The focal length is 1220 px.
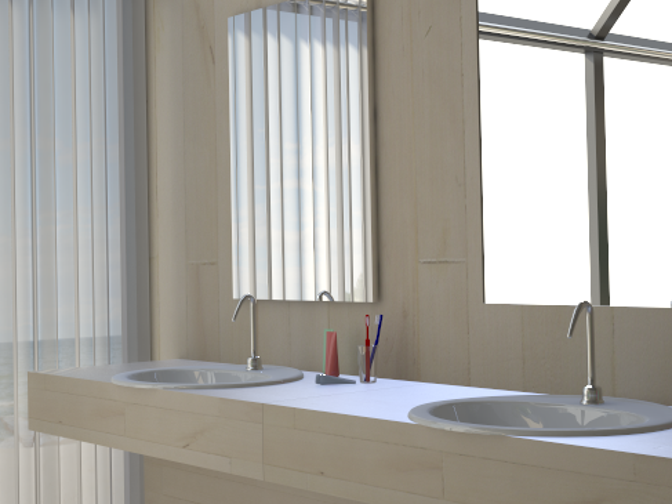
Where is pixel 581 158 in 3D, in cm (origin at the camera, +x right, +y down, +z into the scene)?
(56, -21, 275)

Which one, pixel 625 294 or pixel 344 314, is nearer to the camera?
pixel 625 294

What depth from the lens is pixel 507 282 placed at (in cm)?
293

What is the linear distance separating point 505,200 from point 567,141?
0.23 m

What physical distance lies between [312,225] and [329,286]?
19 cm

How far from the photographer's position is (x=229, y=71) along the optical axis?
377cm

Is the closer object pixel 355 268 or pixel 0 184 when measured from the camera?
pixel 355 268

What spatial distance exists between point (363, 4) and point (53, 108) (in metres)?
1.14

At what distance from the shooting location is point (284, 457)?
108 inches

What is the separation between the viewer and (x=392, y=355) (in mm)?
3243

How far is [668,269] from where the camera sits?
2.57 metres

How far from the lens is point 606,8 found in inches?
106

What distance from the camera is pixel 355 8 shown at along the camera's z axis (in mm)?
3303

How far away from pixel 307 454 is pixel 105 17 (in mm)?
1960

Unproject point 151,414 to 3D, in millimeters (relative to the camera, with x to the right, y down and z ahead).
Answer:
(-476, 419, 3171)

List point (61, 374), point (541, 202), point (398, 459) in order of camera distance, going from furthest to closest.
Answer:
point (61, 374) → point (541, 202) → point (398, 459)

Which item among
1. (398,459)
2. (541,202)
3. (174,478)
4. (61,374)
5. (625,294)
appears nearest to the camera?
(398,459)

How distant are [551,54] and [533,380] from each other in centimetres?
76

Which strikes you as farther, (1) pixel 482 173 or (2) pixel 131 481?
(2) pixel 131 481

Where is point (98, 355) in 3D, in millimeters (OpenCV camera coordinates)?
(-769, 335, 3987)

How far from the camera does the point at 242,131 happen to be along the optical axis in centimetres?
372

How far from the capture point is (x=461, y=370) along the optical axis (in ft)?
9.99

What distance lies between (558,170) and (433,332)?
57cm
